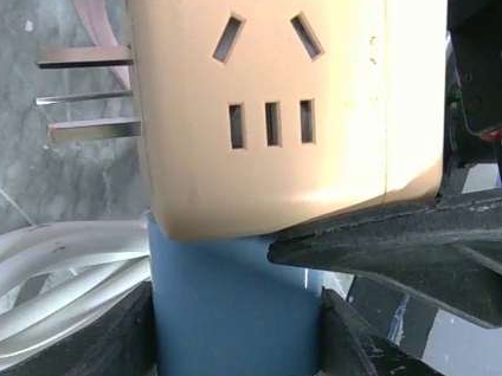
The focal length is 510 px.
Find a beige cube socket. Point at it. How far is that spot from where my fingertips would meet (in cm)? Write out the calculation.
Where the fingertips would meet: at (241, 296), depth ≈ 14.9 cm
Beige cube socket: at (287, 73), depth ≈ 8.6 cm
Forward = object depth - fingertip depth = 8.6 - 14.9 = -6.3 cm
Right of the fingertips ≈ 1.0 cm
Down from the fingertips ≈ -4.5 cm
Straight-line distance = sqrt(forward^2 + right^2 + down^2) = sqrt((-6.3)^2 + 1.0^2 + (-4.5)^2) = 7.8 cm
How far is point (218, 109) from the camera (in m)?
0.085
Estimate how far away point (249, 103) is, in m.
0.085
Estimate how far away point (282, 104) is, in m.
0.087
